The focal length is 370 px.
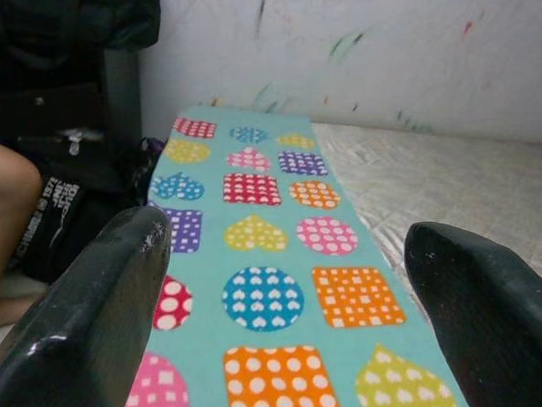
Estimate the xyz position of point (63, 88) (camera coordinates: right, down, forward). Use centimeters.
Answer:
(-52.6, -29.1, 92.6)

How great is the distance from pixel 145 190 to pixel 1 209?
1.056ft

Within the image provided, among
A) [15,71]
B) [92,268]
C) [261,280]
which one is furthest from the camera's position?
[15,71]

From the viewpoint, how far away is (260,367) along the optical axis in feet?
1.593

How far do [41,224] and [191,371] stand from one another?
77.2 centimetres

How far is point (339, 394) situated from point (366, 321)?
14.2cm

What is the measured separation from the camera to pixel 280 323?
0.556 metres

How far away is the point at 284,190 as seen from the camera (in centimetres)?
91.1

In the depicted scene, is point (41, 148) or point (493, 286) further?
point (41, 148)

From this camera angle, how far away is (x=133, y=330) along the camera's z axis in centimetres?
7.3

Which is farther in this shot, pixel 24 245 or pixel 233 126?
pixel 233 126

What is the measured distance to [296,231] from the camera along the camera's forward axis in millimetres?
772

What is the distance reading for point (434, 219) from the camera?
0.891m

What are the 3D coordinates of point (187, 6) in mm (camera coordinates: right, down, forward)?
(-274, -639, 1200)

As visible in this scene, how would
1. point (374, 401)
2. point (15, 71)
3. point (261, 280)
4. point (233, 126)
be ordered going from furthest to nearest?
1. point (233, 126)
2. point (15, 71)
3. point (261, 280)
4. point (374, 401)

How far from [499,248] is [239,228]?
2.243ft

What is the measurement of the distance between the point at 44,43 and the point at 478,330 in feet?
3.435

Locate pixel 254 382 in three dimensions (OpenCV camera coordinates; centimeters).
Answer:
(-2.1, 22.7, 46.4)

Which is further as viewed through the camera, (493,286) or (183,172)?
(183,172)

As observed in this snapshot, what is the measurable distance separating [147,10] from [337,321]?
0.847 m

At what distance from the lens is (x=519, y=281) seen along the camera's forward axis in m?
0.066

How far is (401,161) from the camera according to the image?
118.0cm

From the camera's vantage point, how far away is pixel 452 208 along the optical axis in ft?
3.118
